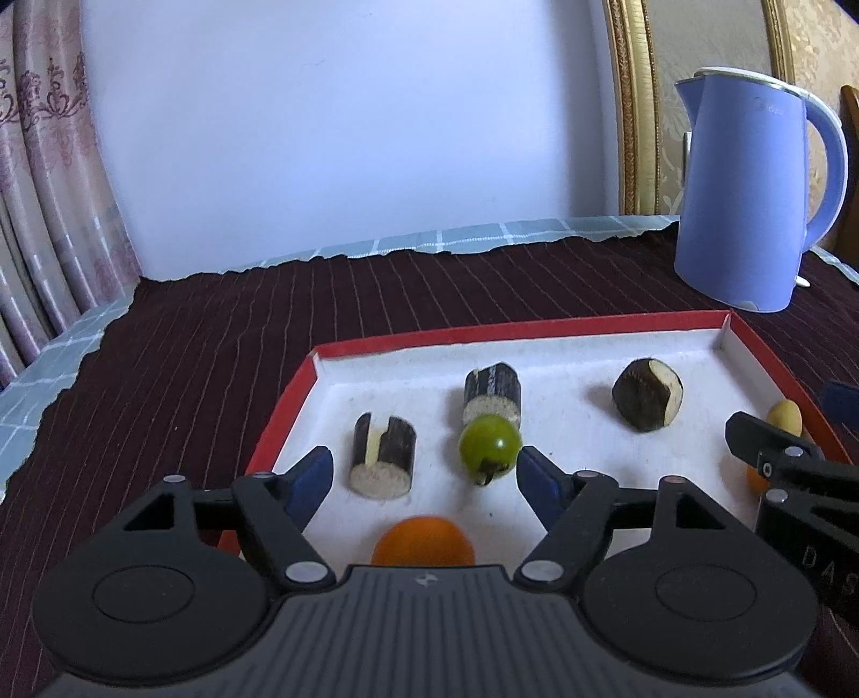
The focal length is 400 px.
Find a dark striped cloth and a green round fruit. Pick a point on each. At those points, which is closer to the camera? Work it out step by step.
Dark striped cloth: at (180, 389), depth ≈ 31.5 cm
Green round fruit: at (490, 442), depth ≈ 19.0 cm
Compare the depths: 19.0 < 31.5
Closer: green round fruit
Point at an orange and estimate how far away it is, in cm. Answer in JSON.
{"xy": [419, 541], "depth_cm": 14.5}
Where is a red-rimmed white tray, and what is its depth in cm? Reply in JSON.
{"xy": [568, 364], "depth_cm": 26.3}
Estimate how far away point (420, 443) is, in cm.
23.2
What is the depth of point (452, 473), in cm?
21.1
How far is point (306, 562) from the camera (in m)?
0.063
